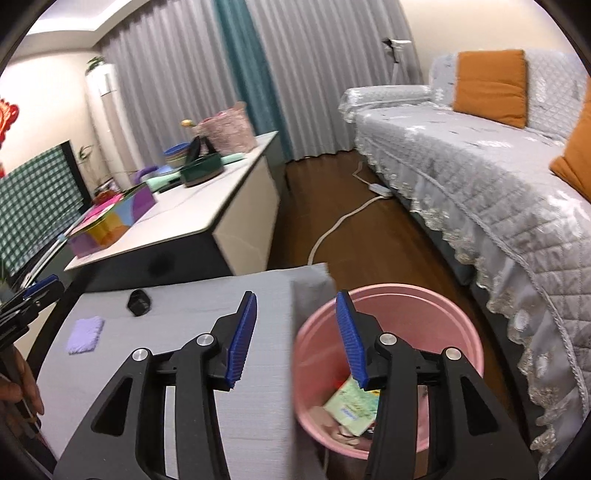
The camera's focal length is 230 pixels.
The pink bin at [454, 314] and the green packet at [353, 404]: distance? (Unit: m) Round it. Format: JSON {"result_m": 0.23}
Give me the depth of the green packet at [353, 404]. (Unit: m) Round it. Format: JSON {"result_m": 0.32}
Need depth of the spot at [184, 300] from the camera. (Unit: m) Round it. Format: JSON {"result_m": 0.35}
what is distance of the spot at [280, 390] to the camera
(Unit: m) Round it. Format: JSON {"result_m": 0.20}
What is the direct line distance between the spot at [184, 300] and the spot at [431, 233]? (Unit: m) Round it. Format: JSON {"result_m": 0.72}
Pick the nearer of the pink bin at [454, 314] and the spot at [431, 233]. Format: JSON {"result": "pink bin at [454, 314]"}
